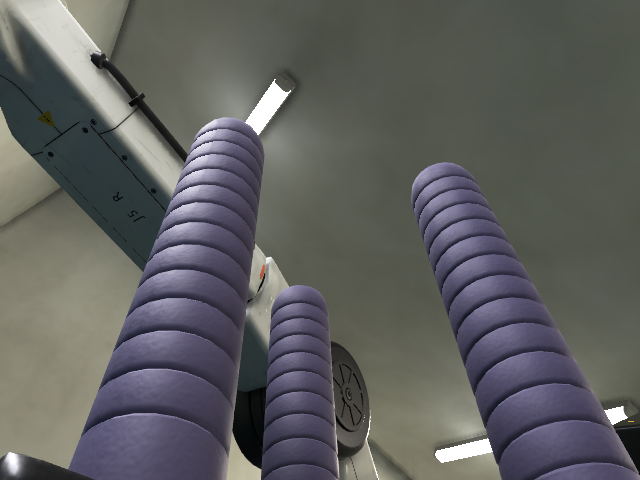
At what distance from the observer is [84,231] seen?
2.991 meters

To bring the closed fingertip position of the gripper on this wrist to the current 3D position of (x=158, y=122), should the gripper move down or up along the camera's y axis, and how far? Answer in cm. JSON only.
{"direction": "up", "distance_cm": 8.1}

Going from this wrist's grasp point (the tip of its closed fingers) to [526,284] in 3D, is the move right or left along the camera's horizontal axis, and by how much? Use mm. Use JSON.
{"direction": "right", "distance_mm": 36}

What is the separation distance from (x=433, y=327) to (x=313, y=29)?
1449mm

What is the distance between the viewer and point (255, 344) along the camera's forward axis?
0.423 meters

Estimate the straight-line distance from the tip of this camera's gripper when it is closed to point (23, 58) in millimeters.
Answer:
285

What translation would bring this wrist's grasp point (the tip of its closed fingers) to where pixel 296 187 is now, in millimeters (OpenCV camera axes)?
(-107, -228, 2170)

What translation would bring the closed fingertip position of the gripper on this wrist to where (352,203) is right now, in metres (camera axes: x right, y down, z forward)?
(0.140, -0.150, 2.084)

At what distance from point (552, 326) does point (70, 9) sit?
213.4cm

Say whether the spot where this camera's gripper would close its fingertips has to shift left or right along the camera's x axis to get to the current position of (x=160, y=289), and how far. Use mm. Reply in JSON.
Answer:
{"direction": "left", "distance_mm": 23}

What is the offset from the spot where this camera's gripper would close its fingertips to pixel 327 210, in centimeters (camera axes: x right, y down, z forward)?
(3.3, -12.5, 217.1)

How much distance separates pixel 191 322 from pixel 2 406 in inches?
112.00

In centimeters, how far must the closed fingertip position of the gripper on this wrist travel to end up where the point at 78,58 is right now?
28.9

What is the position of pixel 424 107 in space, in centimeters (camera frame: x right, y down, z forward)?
(37.1, -47.0, 182.0)

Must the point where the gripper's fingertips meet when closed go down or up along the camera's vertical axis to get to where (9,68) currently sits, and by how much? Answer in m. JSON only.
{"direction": "up", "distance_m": 0.100}

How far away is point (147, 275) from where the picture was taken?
0.075 metres

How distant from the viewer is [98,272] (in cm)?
292.3

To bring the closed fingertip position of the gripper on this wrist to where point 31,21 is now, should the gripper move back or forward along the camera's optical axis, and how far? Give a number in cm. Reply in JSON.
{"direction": "forward", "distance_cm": 18.1}

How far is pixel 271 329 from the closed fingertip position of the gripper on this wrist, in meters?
0.036

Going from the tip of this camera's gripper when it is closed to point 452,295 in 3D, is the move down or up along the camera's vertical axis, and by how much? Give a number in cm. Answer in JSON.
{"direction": "down", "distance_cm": 1.9}
